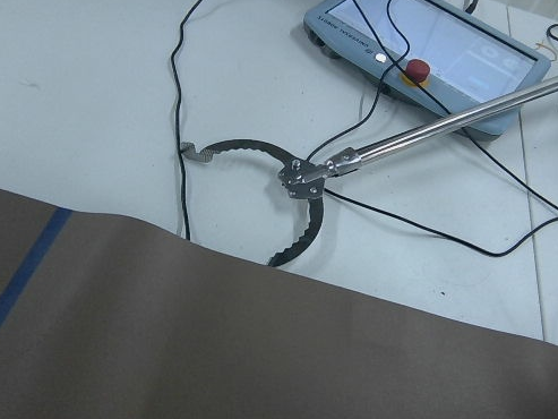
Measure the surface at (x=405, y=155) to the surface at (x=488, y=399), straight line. Approximately 32.6 centimeters.
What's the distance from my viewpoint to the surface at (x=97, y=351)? Approximately 30.4 centimeters.
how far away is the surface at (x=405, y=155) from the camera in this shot Approximately 59.5 centimeters.
